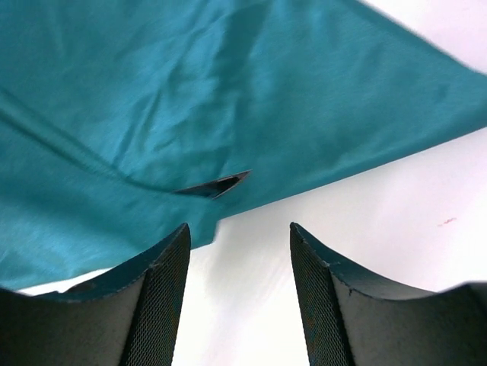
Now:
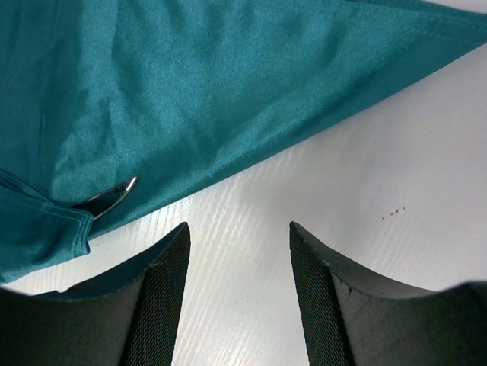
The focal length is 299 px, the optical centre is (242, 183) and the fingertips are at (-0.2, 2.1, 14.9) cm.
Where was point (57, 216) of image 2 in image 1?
[160, 201]
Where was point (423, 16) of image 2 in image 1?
out of view
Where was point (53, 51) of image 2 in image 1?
[191, 37]
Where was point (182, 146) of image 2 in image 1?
[301, 148]
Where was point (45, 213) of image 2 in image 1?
[143, 197]
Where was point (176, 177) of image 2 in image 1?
[294, 173]
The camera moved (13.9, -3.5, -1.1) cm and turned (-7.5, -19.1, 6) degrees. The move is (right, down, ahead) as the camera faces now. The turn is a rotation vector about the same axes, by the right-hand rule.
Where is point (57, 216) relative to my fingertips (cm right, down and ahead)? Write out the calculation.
Match in image 1: (160, 201)
Lens distortion: small
With the camera's turn undone = (160, 201) rotated by (7.5, 19.1, -6) degrees = (262, 165)
Parallax in x = 262 − 57 = 205 px
Pixels from centre = 262 − 242 = 20 px
Depth = (focal length × move right − pixels from centre × move ahead) / parallax = (299 × 13.9 − 20 × (-1.1)) / 205 = (4156.1 − (-22)) / 205 = 4178.1 / 205 = 20.4 cm
Right of the camera ≈ -12.8 cm
Down from the camera ≈ 2.3 cm
From the fingertips = (right, down, depth) − fingertips = (-12.8, 2.3, 20.4) − (-0.2, 2.1, 14.9) = (-12.6, 0.2, 5.5) cm
Is that point where the fingertips would close? no
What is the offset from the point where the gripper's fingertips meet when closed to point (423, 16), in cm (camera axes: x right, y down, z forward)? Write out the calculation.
Match in image 1: out of view, so can't triangulate
Depth ≈ 14.1 cm
Right of the camera ≈ 8.7 cm
Down from the camera ≈ -8.0 cm
From the fingertips = (right, down, depth) − fingertips = (8.7, -8.0, 14.1) − (-0.2, 2.1, 14.9) = (8.9, -10.1, -0.8) cm
Is that point where the fingertips would close? no
